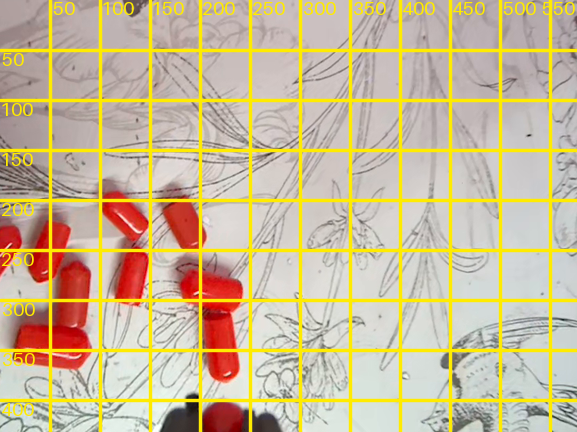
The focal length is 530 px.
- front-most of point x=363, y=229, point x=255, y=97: point x=255, y=97
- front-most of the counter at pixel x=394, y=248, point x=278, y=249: point x=278, y=249
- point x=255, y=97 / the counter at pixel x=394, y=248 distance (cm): 9.4
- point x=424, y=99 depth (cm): 26.1
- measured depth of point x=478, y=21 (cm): 28.0
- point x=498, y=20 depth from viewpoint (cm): 28.8
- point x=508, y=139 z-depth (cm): 29.3
